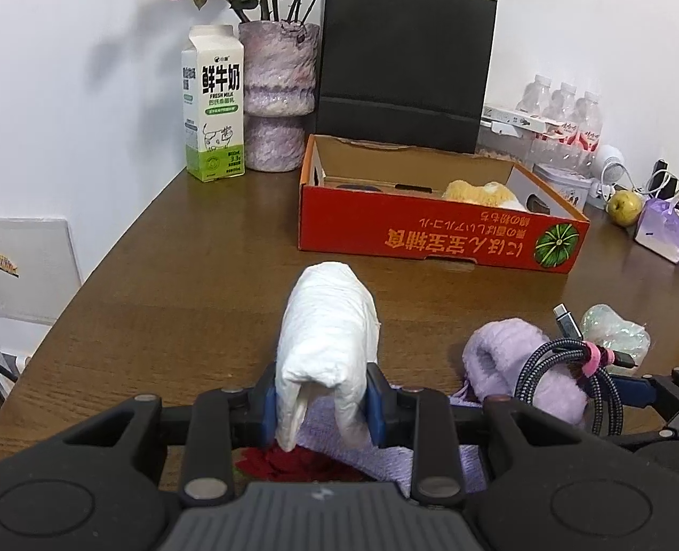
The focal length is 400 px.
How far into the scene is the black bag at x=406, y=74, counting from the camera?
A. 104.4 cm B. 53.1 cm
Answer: B
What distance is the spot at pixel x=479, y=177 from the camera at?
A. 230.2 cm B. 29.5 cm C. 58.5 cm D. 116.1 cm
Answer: C
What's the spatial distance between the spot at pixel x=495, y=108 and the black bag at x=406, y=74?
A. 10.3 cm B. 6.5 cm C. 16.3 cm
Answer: C
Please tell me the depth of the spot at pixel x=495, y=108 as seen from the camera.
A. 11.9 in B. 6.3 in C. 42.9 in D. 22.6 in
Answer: D
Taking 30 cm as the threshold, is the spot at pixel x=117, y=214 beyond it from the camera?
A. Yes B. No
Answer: A
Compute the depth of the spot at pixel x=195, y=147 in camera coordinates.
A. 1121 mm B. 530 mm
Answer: B
